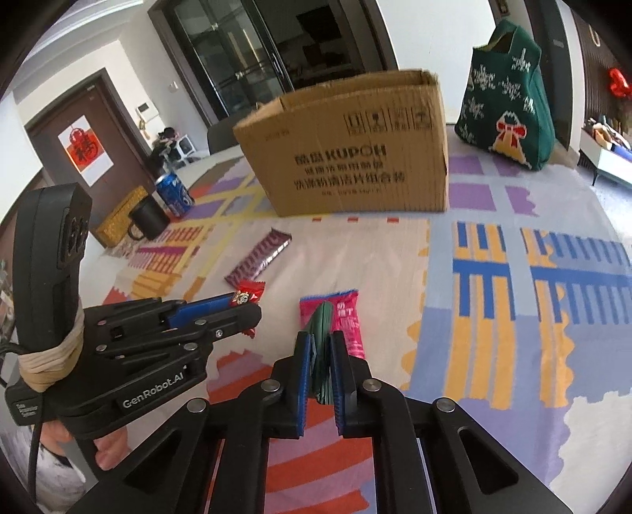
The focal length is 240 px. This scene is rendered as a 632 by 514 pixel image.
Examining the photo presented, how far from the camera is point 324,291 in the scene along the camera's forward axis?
24.0cm

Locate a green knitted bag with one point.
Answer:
[509,99]

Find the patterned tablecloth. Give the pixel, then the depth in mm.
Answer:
(493, 300), 172 mm

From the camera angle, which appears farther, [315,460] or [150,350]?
[315,460]

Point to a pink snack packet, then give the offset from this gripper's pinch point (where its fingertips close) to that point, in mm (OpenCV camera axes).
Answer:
[350,322], offset (24, 3, 61)

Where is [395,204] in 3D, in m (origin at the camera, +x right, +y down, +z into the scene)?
(0.088, -0.079, 0.268)

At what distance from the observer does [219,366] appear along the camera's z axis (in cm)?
22.0

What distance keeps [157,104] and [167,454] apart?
263.2 centimetres

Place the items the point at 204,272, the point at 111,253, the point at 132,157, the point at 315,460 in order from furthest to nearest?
the point at 132,157 > the point at 111,253 > the point at 204,272 > the point at 315,460

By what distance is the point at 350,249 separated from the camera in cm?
26.5

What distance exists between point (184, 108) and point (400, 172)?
2206mm

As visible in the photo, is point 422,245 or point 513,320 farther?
point 422,245

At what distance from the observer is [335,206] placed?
299 mm

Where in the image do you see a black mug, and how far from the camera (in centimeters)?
(147,217), 47.5 centimeters

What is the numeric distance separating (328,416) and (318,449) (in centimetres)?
2.8

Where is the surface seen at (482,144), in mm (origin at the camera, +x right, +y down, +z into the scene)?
(270, -212, 294)

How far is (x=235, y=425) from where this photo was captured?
0.053m

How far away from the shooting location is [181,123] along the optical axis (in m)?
1.637

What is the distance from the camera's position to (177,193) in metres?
0.478

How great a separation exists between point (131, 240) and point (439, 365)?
85.3 cm

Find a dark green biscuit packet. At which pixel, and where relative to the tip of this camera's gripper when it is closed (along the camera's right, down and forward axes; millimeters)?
[321, 355], offset (0, 2, -20)

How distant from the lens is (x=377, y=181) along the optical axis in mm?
249
